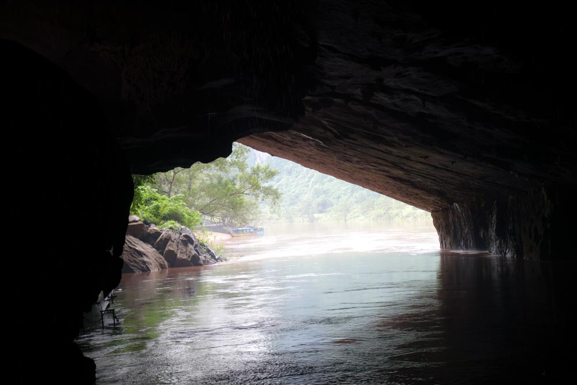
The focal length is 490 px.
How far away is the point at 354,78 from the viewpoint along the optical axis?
30.5 feet

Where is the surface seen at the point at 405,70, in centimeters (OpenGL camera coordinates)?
(205, 213, -862)

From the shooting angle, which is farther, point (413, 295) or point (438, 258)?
point (438, 258)

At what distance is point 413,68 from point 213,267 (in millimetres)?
18017

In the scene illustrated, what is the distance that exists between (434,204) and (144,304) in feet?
57.1

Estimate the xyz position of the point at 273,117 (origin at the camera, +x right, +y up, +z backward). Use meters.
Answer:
(-0.29, 1.47, -9.71)

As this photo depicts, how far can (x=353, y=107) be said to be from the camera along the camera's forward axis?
11164mm

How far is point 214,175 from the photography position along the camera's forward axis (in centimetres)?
4462

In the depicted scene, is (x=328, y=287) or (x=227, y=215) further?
(x=227, y=215)

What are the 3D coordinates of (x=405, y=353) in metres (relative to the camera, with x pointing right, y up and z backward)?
(1.69, -2.31, -7.10)

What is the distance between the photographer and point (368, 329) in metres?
8.81

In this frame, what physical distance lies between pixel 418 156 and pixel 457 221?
11.7m

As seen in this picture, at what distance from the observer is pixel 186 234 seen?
2753 centimetres

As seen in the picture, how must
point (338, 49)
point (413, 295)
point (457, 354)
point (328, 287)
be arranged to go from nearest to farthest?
point (457, 354), point (338, 49), point (413, 295), point (328, 287)

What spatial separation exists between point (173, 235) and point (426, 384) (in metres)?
22.4

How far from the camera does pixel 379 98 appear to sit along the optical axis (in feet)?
33.6

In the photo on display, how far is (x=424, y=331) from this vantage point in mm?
8375

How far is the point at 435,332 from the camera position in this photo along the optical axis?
8266 mm

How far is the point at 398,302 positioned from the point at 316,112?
496 cm

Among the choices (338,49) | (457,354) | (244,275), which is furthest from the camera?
(244,275)

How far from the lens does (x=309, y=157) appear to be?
1947 centimetres

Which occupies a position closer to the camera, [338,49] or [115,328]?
[338,49]

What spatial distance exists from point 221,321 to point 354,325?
2884mm
